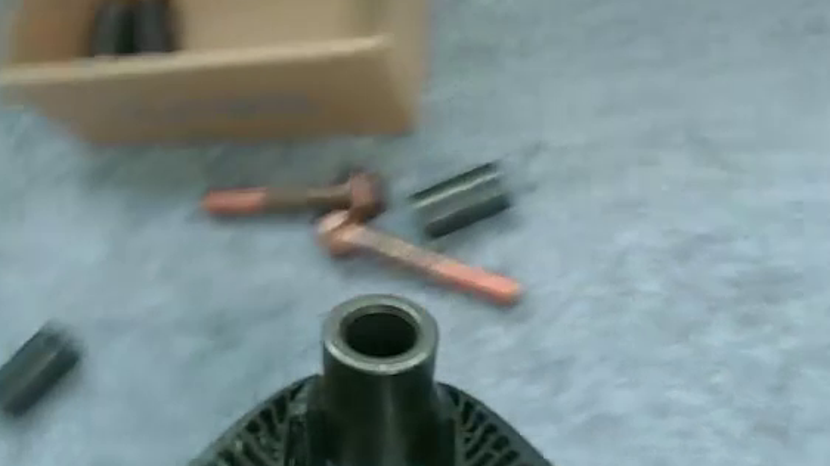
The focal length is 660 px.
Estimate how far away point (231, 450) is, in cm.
9.9
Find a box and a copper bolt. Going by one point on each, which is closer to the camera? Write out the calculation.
Box: at (302, 8), depth ~ 29.3 cm
Copper bolt: at (344, 236), depth ~ 23.9 cm
Depths: 23.9 < 29.3
Answer: copper bolt
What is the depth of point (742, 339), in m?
0.21
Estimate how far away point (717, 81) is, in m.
0.24
